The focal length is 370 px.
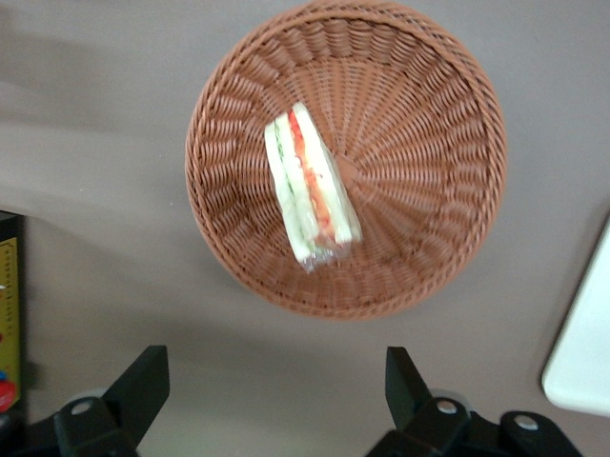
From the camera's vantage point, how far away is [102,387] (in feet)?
1.615

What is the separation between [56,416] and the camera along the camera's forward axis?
0.101 m

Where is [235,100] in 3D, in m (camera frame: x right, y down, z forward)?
(-0.068, -0.127, 0.350)

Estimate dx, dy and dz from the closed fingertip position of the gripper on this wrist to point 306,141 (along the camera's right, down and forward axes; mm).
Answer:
(11, -132, 158)

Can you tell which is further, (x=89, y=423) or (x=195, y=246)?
(x=195, y=246)

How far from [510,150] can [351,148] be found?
0.164 m

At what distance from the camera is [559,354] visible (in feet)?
1.421

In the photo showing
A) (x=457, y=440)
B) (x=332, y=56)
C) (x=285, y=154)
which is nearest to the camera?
(x=457, y=440)

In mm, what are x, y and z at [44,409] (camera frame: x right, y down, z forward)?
(-363, 243, 507)

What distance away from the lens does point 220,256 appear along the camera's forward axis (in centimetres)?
37.5

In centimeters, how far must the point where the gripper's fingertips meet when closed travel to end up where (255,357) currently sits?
32.3

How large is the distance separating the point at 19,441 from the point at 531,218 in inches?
17.31

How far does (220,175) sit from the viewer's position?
376 millimetres

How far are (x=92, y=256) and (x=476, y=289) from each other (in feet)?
1.480

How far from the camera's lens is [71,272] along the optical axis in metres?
0.446

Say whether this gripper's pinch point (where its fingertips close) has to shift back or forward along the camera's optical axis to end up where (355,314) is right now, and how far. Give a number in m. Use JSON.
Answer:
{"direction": "forward", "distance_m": 0.214}

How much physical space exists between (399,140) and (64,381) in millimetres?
525

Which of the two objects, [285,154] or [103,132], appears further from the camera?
[103,132]

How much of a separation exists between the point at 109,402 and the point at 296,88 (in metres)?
0.323

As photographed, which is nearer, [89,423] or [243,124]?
[89,423]

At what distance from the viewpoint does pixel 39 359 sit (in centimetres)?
48.5

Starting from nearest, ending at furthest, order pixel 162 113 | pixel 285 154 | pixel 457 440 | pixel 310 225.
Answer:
pixel 457 440 → pixel 310 225 → pixel 285 154 → pixel 162 113

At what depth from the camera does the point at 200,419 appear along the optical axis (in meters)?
0.497

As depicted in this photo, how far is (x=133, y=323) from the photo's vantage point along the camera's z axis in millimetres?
461

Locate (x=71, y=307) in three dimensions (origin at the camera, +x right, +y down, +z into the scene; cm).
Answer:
(-29.6, 9.4, 46.0)

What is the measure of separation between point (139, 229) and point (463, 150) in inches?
14.17

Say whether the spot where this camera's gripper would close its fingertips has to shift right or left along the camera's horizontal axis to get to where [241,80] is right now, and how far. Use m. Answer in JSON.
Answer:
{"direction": "left", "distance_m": 0.049}
